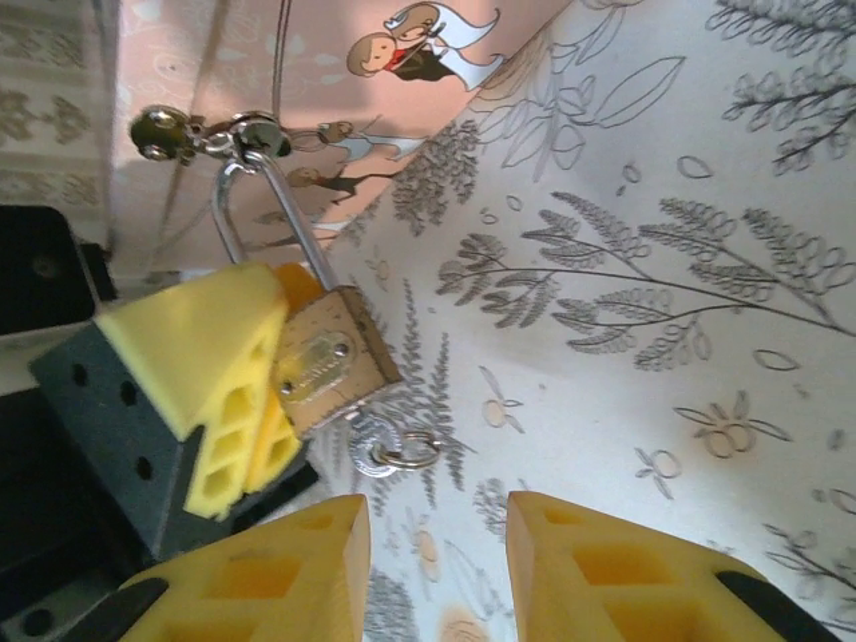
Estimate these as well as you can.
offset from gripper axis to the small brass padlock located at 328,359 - left 1 in / up 1 in
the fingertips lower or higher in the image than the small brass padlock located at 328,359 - lower
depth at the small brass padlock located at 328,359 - 5 in
